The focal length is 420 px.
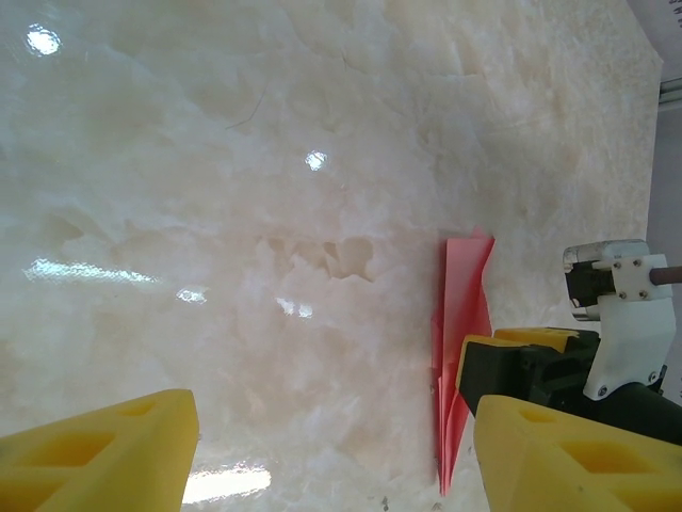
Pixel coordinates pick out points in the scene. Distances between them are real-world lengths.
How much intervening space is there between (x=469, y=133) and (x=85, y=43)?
266 mm

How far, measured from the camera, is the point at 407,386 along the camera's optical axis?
0.964 ft

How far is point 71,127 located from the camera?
16.4 centimetres

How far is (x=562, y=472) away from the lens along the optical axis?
0.201 ft

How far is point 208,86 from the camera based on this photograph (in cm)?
19.8

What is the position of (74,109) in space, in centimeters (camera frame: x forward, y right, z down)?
(16.4, -10.3, -5.9)

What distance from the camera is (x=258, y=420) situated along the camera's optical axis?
8.66 inches

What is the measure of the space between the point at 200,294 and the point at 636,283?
0.677 feet

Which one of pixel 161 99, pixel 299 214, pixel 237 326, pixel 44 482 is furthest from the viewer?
pixel 299 214

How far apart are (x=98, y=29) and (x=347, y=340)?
198mm

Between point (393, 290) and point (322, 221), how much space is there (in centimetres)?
7.5

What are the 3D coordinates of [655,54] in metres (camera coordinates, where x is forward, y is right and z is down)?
(0.638, 0.494, -0.314)

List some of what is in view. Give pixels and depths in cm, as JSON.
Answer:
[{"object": "paper plane", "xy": [465, 309], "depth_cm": 33.4}]

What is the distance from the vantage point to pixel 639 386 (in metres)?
0.20

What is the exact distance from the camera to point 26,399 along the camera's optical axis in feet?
0.51

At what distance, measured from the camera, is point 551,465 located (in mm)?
64

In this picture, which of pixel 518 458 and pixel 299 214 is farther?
pixel 299 214

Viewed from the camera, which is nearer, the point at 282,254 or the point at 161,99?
the point at 161,99
